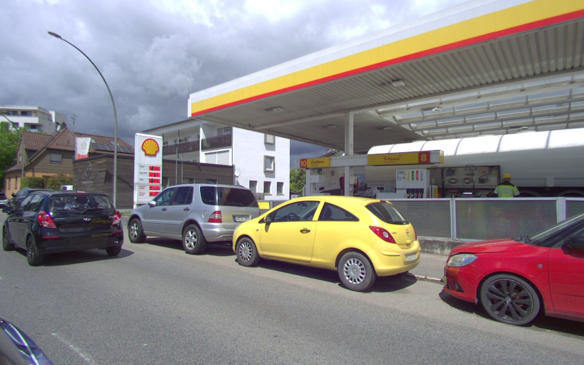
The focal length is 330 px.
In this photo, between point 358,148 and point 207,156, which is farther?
point 207,156

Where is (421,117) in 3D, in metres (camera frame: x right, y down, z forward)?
(6.81, -3.34, 17.31)

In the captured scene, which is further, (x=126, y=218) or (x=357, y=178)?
(x=357, y=178)

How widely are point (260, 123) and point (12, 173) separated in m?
37.3

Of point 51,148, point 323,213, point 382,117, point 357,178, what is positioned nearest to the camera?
point 323,213

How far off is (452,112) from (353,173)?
6099 mm

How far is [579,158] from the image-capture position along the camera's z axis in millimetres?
10824

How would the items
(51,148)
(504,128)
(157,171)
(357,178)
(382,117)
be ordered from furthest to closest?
(51,148) → (157,171) → (504,128) → (382,117) → (357,178)

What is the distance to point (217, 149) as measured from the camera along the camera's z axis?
105 ft

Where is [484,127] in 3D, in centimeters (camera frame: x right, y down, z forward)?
(1140, -318, 1960)

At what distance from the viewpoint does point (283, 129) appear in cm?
1882

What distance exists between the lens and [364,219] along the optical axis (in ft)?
17.0

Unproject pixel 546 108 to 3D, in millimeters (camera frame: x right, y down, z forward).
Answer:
(12152, -3420, 15856)

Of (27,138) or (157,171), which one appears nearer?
(157,171)

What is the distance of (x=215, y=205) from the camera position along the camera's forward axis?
25.0 ft

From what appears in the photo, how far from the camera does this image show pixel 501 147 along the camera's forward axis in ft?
40.5

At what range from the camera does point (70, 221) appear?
5.86 m

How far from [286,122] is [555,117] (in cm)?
1419

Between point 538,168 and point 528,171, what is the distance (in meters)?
0.30

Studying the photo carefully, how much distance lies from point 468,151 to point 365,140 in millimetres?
9794

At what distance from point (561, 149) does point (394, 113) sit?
21.1 ft

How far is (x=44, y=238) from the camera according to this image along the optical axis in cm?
623

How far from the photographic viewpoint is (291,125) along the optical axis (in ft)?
57.7
